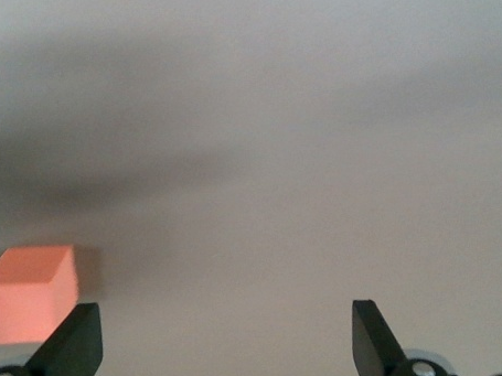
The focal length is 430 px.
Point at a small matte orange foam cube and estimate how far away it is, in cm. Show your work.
Position in the image: (28, 292)
Opposite edges: (26, 247), (30, 342)
Size in pixels = √((30 − 26)² + (342 − 247)²) = 95 px
Physical size ≈ 8.5 cm
Depth = focal length × physical size / size in pixels = 430 × 8.5 / 95 = 38.5 cm
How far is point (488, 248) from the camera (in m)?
0.474
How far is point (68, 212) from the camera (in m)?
0.410
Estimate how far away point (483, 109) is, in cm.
41.5
